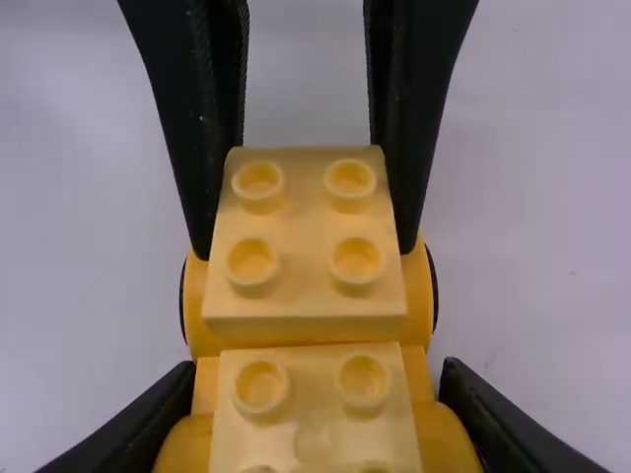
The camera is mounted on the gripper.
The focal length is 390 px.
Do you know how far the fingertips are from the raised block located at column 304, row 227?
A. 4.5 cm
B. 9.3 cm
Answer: A
